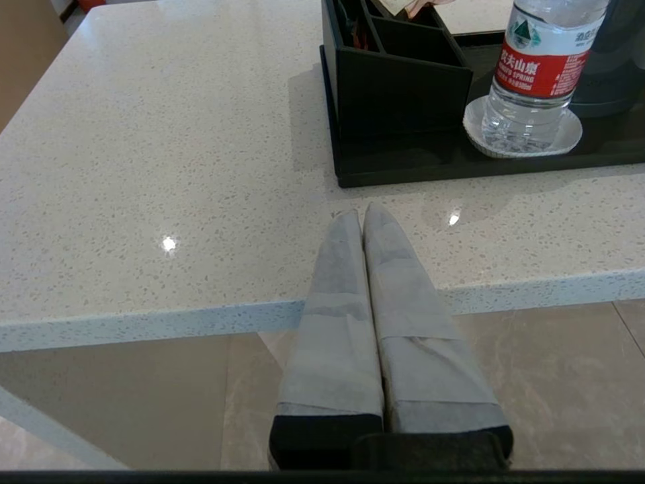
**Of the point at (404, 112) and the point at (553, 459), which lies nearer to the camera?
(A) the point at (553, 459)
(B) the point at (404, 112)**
B

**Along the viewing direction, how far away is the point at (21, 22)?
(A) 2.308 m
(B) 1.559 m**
A

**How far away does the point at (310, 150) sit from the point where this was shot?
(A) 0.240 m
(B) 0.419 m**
B

